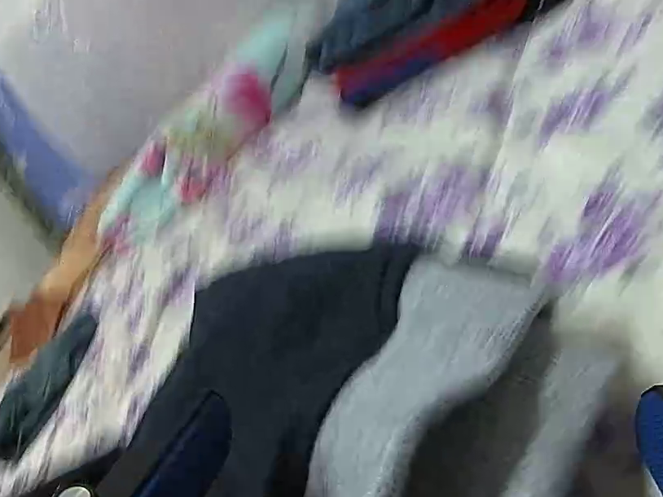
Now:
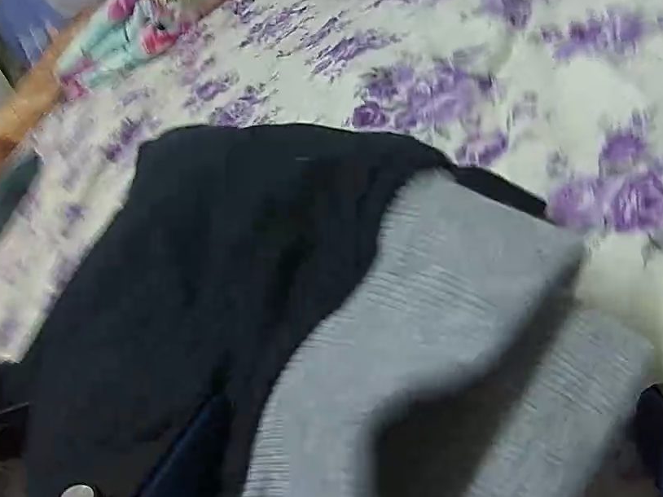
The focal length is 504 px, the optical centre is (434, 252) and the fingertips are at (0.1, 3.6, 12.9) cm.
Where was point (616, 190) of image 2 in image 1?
[598, 237]
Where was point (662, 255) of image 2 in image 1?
[638, 279]
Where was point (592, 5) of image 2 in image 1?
[564, 81]
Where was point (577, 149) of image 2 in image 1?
[564, 212]
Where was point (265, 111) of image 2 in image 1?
[301, 241]
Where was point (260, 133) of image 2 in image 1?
[295, 259]
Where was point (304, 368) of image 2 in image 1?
[334, 429]
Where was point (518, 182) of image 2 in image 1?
[517, 253]
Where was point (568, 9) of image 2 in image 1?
[544, 90]
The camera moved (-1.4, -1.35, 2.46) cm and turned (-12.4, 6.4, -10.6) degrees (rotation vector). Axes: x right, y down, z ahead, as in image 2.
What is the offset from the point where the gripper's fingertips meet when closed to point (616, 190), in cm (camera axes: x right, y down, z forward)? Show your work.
In image 1: (598, 237)
Lens distortion: small
Without the rotation = (598, 237) rotated by (12.4, -6.4, 10.6) degrees = (551, 154)
Shift in x = 551 - 616 = -65 px
Pixels from centre = 551 - 434 = 117 px
Depth = (focal length * move right - pixels from centre * move ahead) / shift = (504 * (-1.4) - 117 * 2.46) / (-65) = (-705.6 - 287.82) / (-65) = -993.42 / (-65) = 15.3 cm
Right of the camera ~ 5.8 cm
Down from the camera ~ -2.0 cm
Offset = (right, down, depth) - fingertips = (5.8, -2.0, 15.3) - (0.1, 3.6, 12.9) = (5.7, -5.6, 2.4) cm
Between the fingers? no
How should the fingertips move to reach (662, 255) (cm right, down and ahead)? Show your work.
In image 1: (638, 279)
Lens distortion: significant, but it mostly cancels in the depth
Without the rotation = (638, 279) rotated by (12.4, -6.4, 10.6) degrees = (578, 202)
Shift in x = 578 - 662 = -84 px
Pixels from centre = 578 - 434 = 144 px
Depth = (focal length * move right - pixels from centre * move ahead) / shift = (504 * (-1.4) - 144 * 2.46) / (-84) = (-705.6 - 354.24) / (-84) = -1059.84 / (-84) = 12.6 cm
Right of the camera ~ 6.1 cm
Down from the camera ~ 0.1 cm
Offset = (right, down, depth) - fingertips = (6.1, 0.1, 12.6) - (0.1, 3.6, 12.9) = (6.0, -3.5, -0.3) cm
Between the fingers? no
